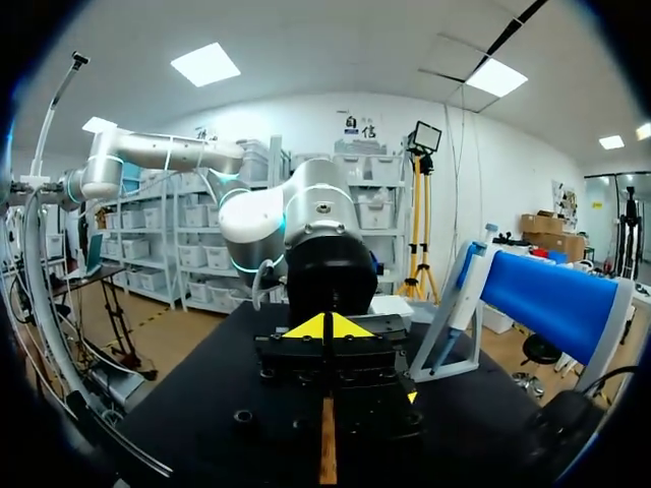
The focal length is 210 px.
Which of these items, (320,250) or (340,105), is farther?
(340,105)

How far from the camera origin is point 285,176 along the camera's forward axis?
2085mm

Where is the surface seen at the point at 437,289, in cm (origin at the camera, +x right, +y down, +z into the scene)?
(133.8, 63.9, 236.7)

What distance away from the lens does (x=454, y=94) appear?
6.127 feet

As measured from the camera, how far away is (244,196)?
30.4 centimetres

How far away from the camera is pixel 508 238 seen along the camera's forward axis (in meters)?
1.664

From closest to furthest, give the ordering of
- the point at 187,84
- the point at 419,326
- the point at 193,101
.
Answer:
the point at 419,326 → the point at 187,84 → the point at 193,101

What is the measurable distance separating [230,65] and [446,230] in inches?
118.86

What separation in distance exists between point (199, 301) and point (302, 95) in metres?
2.749

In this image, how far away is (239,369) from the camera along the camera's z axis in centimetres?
35.4

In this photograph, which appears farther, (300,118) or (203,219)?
(300,118)

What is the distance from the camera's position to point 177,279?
2173 millimetres

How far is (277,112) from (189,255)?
1952mm

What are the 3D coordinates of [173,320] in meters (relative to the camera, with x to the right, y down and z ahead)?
(-1.684, 0.896, 1.729)

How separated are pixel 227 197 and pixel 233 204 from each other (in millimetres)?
214

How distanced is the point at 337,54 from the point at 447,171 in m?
1.814

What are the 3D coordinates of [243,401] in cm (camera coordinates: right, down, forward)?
(-14.9, 28.2, 26.8)

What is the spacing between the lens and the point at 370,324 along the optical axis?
0.559ft

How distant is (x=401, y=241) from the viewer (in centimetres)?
216.0

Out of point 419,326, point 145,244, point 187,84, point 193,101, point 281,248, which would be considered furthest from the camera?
point 145,244

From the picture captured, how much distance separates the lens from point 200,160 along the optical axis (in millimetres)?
500

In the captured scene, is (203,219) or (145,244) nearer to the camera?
(203,219)

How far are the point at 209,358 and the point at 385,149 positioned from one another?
242.8cm
